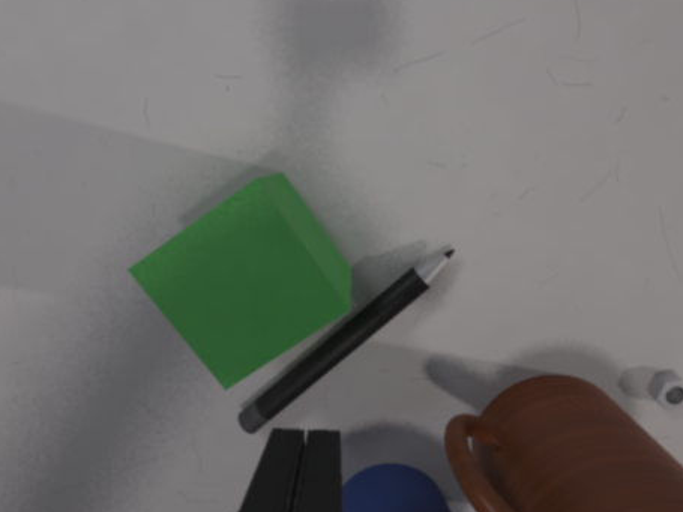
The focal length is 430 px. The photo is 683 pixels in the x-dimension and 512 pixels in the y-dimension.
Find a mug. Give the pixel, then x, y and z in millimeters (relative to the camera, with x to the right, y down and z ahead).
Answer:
(604, 505), at (91, 86, 147)

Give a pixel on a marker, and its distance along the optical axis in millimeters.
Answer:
(341, 344), 210 millimeters

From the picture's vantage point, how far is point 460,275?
0.21m

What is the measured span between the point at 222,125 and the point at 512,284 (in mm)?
161

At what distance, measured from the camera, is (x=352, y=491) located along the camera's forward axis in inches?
8.94

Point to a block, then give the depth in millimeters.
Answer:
(248, 280), 157 millimeters

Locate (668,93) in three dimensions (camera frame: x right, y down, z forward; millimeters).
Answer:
(151, -75, 191)

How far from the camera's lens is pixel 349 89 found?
0.639 feet

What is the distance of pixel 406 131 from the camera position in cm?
19.8

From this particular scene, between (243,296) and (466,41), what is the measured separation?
148 millimetres

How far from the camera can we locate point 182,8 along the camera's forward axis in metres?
0.19

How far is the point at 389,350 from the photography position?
224 mm

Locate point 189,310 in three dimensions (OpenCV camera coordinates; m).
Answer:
(-0.055, 0.020, 0.160)

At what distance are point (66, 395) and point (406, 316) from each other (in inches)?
7.29

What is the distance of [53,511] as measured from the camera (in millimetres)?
253

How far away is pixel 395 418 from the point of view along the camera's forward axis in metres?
0.23

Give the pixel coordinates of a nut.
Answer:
(674,397)

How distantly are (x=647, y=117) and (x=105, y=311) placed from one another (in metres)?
0.28
